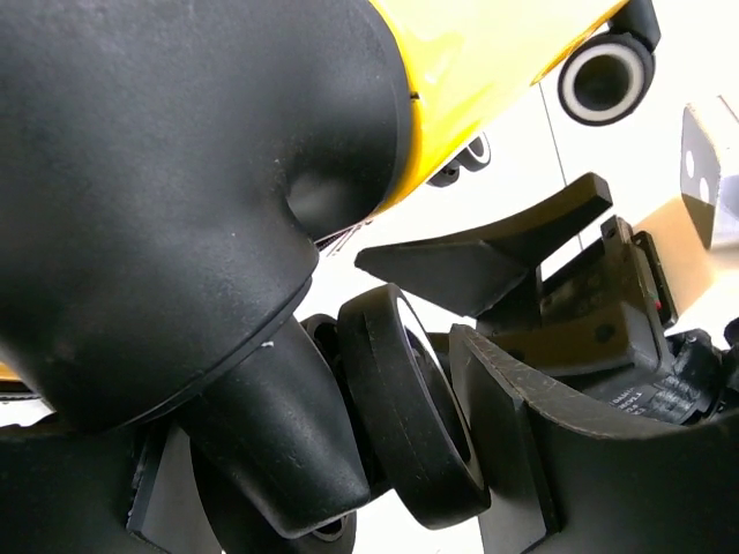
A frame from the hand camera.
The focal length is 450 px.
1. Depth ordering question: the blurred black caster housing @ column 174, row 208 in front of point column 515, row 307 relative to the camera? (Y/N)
Y
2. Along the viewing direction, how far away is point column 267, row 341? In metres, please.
That's 0.073m.
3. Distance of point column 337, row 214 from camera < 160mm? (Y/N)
Y
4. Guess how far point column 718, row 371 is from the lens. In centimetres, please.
Depth: 19.7cm.
